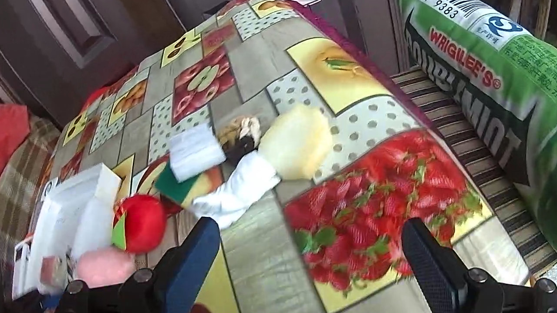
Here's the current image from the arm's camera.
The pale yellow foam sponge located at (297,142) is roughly 5.9 centimeters across.
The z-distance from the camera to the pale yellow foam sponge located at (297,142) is 23.7 centimeters.
